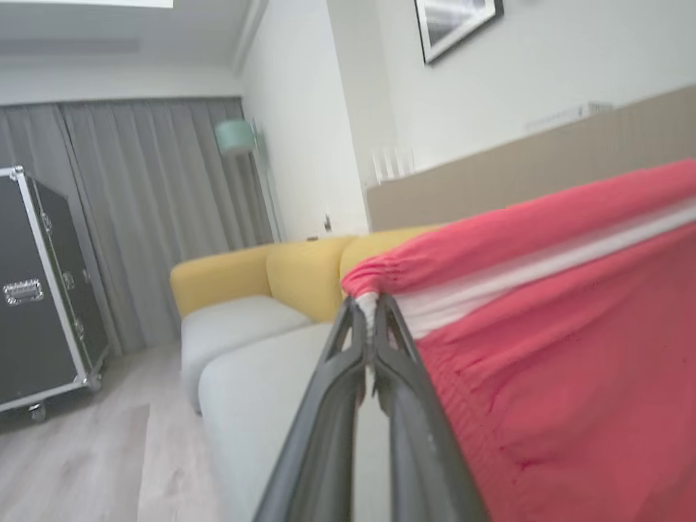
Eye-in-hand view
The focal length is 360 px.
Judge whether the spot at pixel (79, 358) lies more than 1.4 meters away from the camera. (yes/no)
yes
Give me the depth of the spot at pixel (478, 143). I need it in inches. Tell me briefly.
The z-distance from the camera to the spot at pixel (478, 143) is 55 inches.
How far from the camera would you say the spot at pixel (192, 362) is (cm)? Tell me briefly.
The spot at pixel (192, 362) is at a depth of 142 centimeters.
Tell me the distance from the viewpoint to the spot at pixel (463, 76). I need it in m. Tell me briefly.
The spot at pixel (463, 76) is at a depth of 1.41 meters.
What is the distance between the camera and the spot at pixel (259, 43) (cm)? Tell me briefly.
The depth of the spot at pixel (259, 43) is 265 centimeters.
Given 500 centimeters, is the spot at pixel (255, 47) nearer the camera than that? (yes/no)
yes
